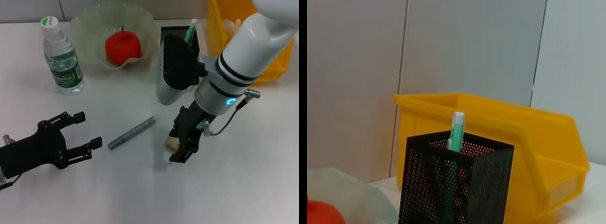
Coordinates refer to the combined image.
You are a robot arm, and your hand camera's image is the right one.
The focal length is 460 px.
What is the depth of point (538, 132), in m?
0.61
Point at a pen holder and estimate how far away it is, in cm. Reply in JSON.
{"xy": [454, 212], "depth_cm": 38.6}
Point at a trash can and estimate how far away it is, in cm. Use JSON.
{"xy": [521, 162], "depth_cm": 48.9}
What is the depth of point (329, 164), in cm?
53.7
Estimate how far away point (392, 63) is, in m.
0.59
